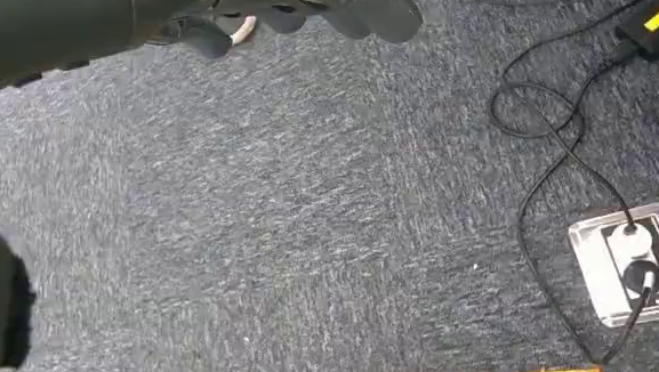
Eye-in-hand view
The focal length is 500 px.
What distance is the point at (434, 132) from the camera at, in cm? 67.5
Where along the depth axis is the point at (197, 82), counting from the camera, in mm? 904
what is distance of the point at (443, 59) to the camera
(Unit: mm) 699
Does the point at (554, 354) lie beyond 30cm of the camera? Yes
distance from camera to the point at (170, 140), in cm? 89.8
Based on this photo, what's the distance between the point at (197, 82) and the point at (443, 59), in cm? 45.1
